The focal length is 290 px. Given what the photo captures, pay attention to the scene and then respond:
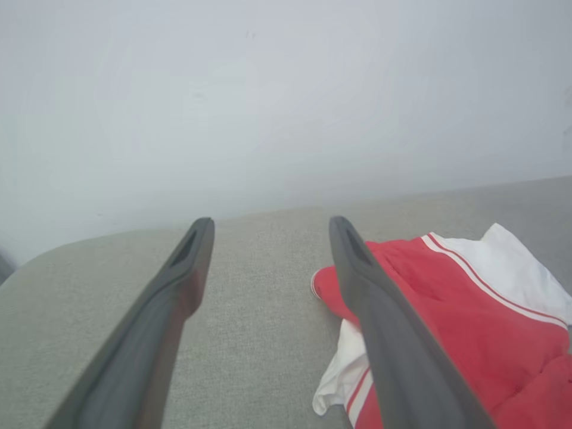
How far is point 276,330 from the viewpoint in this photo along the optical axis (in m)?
0.278

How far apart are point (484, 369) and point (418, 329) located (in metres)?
0.218

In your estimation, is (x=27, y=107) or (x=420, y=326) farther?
(x=27, y=107)

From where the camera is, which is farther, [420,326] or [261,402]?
[261,402]

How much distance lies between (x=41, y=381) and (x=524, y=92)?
915 mm

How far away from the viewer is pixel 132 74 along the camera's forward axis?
0.487 metres

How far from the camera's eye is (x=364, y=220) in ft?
1.394

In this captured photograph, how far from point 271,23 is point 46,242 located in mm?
672

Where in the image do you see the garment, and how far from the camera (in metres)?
(475, 333), 0.245 metres

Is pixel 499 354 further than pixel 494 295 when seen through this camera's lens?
No

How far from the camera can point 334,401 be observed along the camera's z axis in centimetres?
22.4

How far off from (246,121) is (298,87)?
118mm

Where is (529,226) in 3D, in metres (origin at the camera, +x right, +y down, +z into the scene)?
(0.328, 0.016, 0.386)

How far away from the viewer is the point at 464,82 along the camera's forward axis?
57.6 centimetres

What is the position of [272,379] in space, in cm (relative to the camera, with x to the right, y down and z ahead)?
(-1.1, 13.6, 24.1)

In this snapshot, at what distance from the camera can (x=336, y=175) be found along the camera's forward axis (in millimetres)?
646

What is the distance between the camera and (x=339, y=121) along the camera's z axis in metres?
0.582

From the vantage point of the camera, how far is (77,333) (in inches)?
11.44
